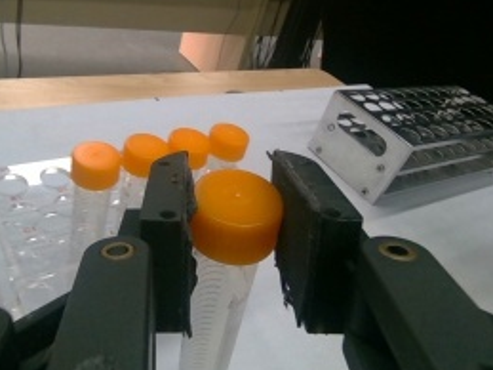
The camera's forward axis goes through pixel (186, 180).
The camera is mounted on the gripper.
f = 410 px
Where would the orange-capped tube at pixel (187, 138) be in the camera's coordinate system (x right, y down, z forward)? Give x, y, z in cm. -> [0.1, -2.0, 19.8]
